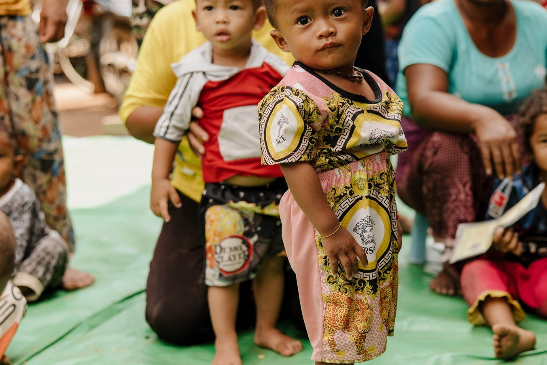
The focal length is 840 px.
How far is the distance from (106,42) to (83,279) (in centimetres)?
683

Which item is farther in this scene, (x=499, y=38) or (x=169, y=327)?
(x=499, y=38)

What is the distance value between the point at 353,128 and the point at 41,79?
6.21 ft

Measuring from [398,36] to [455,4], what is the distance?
2.26m

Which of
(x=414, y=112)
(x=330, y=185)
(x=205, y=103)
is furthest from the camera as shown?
(x=414, y=112)

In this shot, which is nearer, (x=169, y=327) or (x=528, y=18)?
(x=169, y=327)

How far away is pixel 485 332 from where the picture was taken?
2690 mm

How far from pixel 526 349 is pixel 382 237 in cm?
92

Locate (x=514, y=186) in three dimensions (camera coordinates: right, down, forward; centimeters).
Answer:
(85, 1, 290)

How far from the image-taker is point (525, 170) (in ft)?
9.67

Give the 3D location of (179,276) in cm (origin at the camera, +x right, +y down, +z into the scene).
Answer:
(-31, 31, 278)

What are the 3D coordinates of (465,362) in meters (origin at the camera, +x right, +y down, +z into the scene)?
(0.57, 0.53, 2.44)

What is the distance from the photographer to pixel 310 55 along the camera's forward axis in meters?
1.75

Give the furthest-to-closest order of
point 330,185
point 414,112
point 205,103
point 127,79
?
point 127,79, point 414,112, point 205,103, point 330,185

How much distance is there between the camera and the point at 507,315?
104 inches

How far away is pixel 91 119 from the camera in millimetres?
8752

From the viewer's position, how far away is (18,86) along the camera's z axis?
325 cm

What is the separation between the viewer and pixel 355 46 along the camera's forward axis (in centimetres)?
177

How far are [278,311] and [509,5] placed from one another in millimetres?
1505

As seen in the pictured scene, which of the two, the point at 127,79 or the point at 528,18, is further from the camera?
the point at 127,79

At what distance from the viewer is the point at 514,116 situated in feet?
10.3

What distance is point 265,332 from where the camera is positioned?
105 inches

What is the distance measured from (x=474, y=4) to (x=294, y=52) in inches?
63.8
